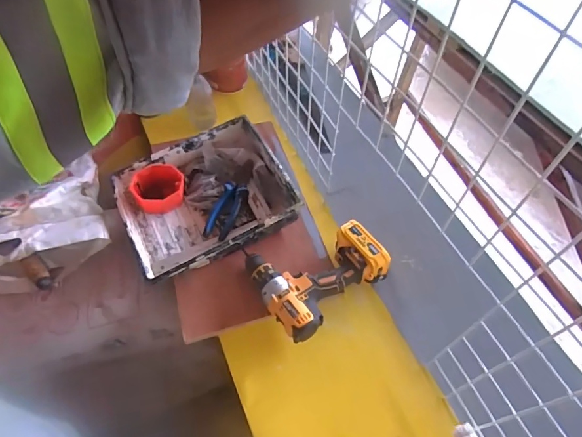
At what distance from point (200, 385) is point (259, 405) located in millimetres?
419

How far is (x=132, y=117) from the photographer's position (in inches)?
40.06

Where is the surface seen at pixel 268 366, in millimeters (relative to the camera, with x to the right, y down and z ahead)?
(-39, 257, 681)

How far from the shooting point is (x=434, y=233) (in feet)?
2.529

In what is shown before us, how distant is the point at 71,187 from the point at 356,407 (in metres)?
0.726

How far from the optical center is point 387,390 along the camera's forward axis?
26.58 inches

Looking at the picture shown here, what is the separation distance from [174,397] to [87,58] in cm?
102.2

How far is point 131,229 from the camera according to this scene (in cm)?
76.6

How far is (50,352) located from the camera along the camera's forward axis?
0.733 m

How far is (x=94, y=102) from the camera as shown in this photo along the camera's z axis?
7.25 inches

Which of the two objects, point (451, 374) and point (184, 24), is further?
point (451, 374)

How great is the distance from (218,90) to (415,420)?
90.5 centimetres

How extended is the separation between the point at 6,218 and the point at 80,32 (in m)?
0.750

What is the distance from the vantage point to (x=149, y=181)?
0.841 metres

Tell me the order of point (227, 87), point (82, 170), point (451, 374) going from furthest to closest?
point (227, 87) → point (82, 170) → point (451, 374)

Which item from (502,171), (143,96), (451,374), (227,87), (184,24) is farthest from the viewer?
(227,87)

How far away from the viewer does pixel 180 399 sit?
3.368 ft

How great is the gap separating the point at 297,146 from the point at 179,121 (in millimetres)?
316

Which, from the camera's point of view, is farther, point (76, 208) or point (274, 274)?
point (76, 208)

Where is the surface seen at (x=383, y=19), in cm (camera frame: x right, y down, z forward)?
(11.7, -25.0, 49.2)

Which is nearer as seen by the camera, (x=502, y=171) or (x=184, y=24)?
(x=184, y=24)

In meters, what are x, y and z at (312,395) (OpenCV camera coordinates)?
(0.036, 0.300, 0.664)

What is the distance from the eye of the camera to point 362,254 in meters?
0.717
